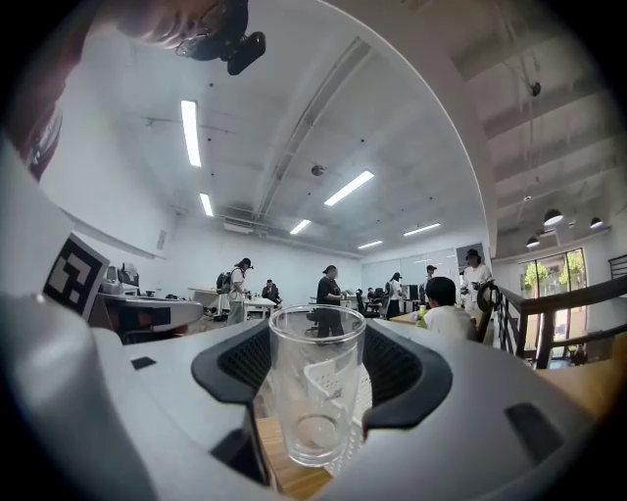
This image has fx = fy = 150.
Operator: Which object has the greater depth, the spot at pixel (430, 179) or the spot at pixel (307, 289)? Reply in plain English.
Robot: The spot at pixel (307, 289) lies farther out.
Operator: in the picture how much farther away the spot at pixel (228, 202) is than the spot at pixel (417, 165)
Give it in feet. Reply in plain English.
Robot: About 4.4 ft further away.
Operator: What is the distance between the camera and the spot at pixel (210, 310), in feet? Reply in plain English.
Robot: Looks like 12.0 ft.
